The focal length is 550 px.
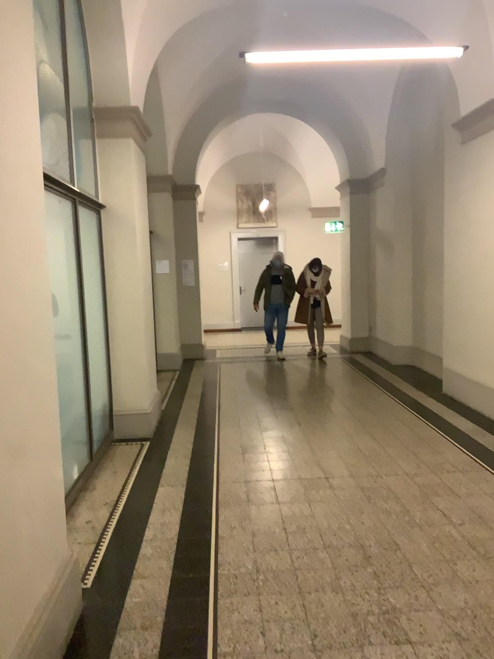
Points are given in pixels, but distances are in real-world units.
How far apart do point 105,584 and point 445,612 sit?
1.62m

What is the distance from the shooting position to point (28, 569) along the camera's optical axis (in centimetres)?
200

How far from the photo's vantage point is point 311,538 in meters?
3.17

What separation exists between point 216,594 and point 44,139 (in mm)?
3078

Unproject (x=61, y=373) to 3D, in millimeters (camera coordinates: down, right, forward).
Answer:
(357, -1289, 3838)

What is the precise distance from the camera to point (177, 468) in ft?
14.1

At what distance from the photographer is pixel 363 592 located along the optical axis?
263 centimetres

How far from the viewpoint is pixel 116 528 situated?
11.0 feet

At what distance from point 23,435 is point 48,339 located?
1.22 ft

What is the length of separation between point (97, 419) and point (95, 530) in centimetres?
163

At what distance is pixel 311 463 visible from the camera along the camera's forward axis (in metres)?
4.31

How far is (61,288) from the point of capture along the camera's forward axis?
3.80 metres

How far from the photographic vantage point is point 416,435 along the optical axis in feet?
15.9

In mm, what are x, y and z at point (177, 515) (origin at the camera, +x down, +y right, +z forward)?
(1232, -438, 3512)

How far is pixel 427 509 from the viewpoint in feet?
11.4

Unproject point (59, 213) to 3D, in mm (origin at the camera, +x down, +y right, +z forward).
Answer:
(-748, -1286, 3779)

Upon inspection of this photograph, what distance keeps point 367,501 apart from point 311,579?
98cm
